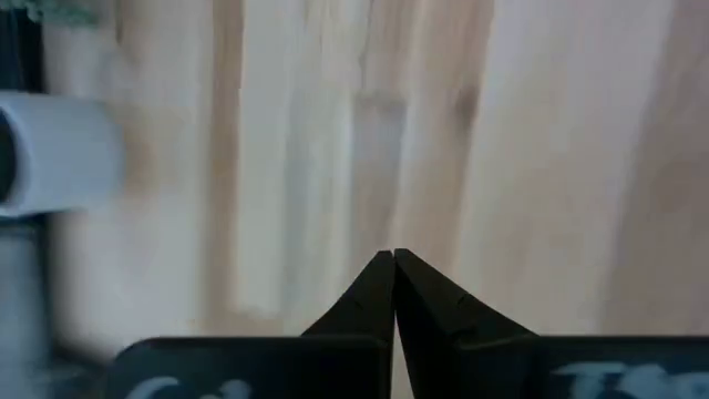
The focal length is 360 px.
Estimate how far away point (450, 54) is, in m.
0.221
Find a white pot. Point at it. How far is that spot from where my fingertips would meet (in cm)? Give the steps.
Where the fingertips would meet: at (391, 266), depth ~ 11.0 cm
White pot: at (68, 140), depth ~ 28.8 cm
Forward = object depth - fingertip depth = 28.8 - 11.0 = 17.8 cm
Right of the fingertips ~ -24.5 cm
Down from the fingertips ~ -7.0 cm
Total distance = sqrt(forward**2 + right**2 + down**2) = sqrt(17.8**2 + (-24.5)**2 + (-7.0)**2) = 31.1 cm
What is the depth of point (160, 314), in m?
0.346
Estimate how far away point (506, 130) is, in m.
0.218
